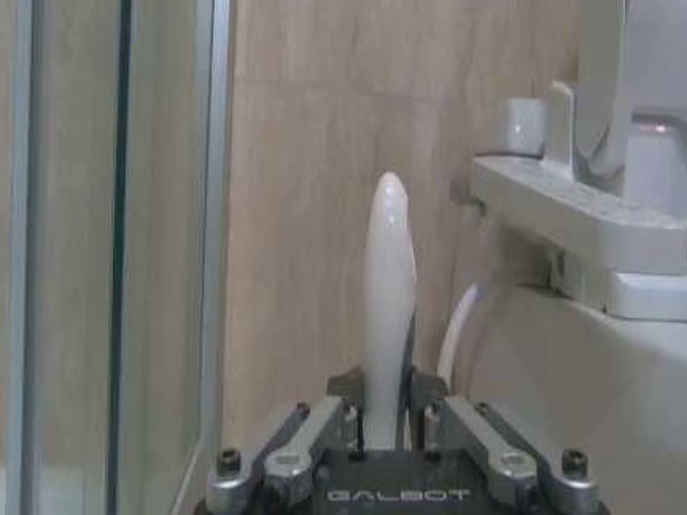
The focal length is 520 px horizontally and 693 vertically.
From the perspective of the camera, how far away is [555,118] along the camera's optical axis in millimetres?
591

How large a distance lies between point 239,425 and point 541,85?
639mm

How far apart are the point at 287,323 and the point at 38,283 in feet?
1.583

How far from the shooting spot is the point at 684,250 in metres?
0.323

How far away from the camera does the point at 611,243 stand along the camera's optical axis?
1.064ft

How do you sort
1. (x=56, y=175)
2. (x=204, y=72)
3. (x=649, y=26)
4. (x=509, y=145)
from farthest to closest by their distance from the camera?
(x=204, y=72), (x=509, y=145), (x=649, y=26), (x=56, y=175)

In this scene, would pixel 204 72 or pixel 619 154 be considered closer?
pixel 619 154

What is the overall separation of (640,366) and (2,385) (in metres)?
0.848

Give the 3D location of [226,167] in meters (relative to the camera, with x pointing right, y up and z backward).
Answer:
(-0.179, 0.103, -0.798)

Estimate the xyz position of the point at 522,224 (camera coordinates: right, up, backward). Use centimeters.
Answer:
(16.0, 2.2, -45.6)

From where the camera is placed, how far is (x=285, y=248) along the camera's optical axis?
2.672ft

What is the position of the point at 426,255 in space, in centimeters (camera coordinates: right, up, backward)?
(13.5, 0.3, -83.5)

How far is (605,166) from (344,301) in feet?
1.408

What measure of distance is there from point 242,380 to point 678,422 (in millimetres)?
597

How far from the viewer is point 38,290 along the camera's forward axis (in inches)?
13.81

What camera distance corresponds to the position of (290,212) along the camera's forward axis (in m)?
0.813

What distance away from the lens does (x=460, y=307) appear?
0.584 metres

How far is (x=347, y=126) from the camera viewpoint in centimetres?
81.2

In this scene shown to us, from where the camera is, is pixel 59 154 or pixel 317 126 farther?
pixel 317 126

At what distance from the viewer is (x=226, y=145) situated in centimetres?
79.6

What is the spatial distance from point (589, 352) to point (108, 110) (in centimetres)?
43.4

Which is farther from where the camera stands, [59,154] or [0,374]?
[0,374]

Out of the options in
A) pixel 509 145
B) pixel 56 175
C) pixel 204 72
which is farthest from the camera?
pixel 204 72
